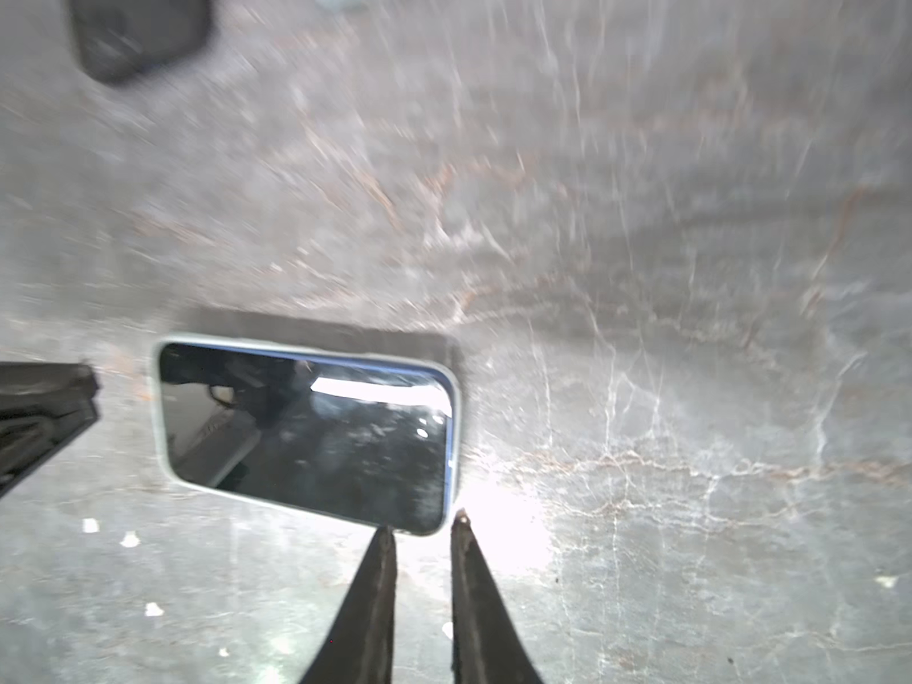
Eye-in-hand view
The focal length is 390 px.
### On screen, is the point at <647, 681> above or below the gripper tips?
Below.

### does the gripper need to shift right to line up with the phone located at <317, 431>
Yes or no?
No

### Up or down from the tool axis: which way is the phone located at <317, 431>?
Down.

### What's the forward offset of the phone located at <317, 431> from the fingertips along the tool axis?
Approximately 0.079 metres.

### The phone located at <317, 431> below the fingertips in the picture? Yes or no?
No.

